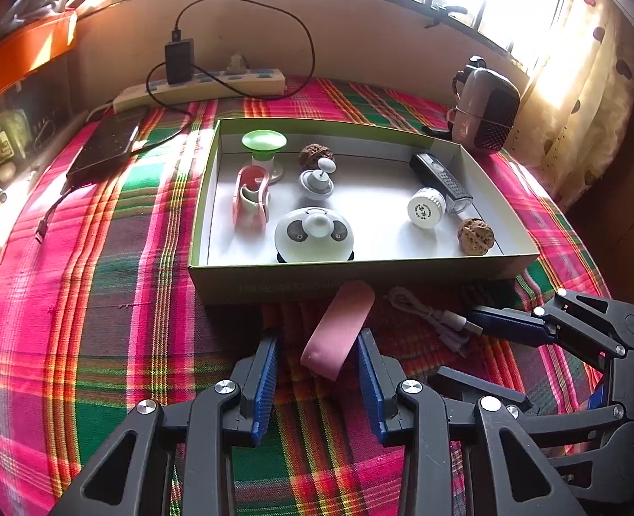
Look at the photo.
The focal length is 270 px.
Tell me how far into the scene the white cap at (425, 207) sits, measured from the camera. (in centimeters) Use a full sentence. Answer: The camera is separated from the white cap at (425, 207) by 18.0 centimeters.
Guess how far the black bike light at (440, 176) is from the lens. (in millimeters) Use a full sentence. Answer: From the viewpoint of this photo, the black bike light at (440, 176) is 207 millimeters away.
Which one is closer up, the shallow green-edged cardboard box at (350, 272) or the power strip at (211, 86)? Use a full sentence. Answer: Looking at the shallow green-edged cardboard box at (350, 272) and the power strip at (211, 86), what sits nearer the lens is the shallow green-edged cardboard box.
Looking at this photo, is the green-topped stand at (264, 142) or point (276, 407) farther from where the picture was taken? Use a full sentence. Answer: Of the green-topped stand at (264, 142) and point (276, 407), the more remote from the camera is the green-topped stand at (264, 142).
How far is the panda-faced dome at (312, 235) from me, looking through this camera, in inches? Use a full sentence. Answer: Looking through the camera, the panda-faced dome at (312, 235) is about 5.7 inches away.
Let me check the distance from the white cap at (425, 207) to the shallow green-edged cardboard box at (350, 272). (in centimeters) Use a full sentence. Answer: From the white cap at (425, 207) to the shallow green-edged cardboard box at (350, 272) it is 9.5 centimeters.
